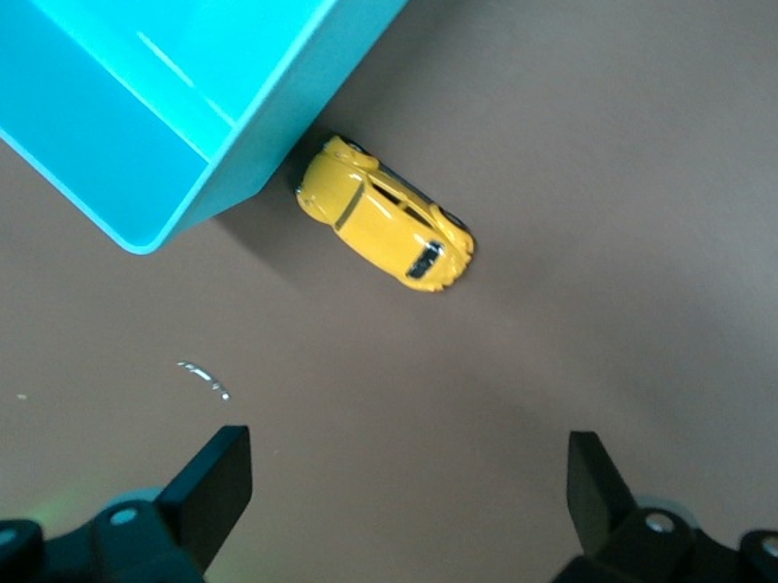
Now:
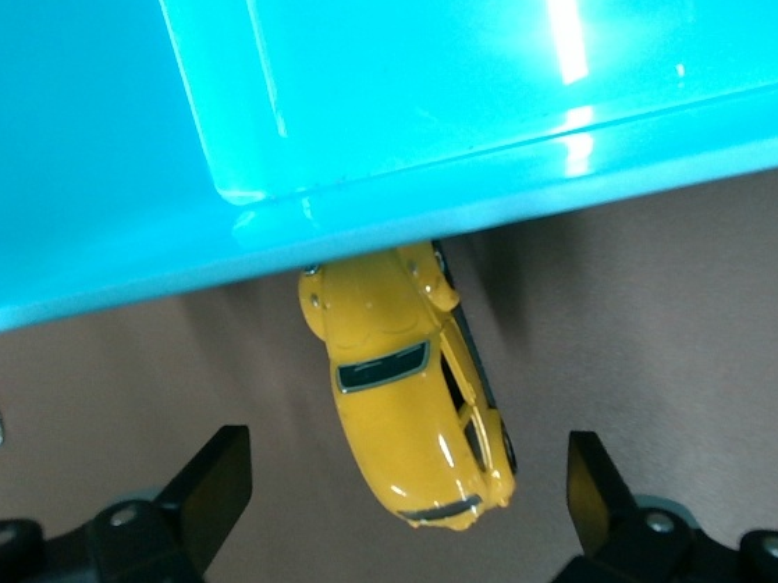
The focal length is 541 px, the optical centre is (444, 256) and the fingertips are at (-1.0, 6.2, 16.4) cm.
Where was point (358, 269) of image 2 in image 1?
[318, 173]
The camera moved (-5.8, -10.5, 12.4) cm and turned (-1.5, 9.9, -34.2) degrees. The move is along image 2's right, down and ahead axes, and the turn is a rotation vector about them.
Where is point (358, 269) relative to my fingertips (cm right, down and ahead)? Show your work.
In image 1: (318, 173)
Lens distortion: small
With the camera's turn undone = (318, 173) rotated by (1.5, -9.9, 34.2) degrees = (297, 67)
Parallax in y = 67 - 269 = -202 px
Pixels from centre = 67 - 256 = -189 px
Depth = (focal length · move down - pixels from centre · move ahead) / parallax = (541 · (-10.5) - (-189) · 12.4) / (-202) = (-5680.5 - (-2343.6)) / (-202) = -3336.9 / (-202) = 16.5 cm
Right of the camera = (x - centre x) · depth / focal length = (358 - 444) · 16.5 / 541 = -2.6 cm
Down from the camera = (y - centre y) · depth / focal length = (269 - 256) · 16.5 / 541 = 0.4 cm
From the fingertips = (right, down, depth) - fingertips = (-2.6, 0.4, 16.5) - (-1.0, 6.2, 16.4) = (-1.6, -5.8, 0.1) cm
Between the fingers? no
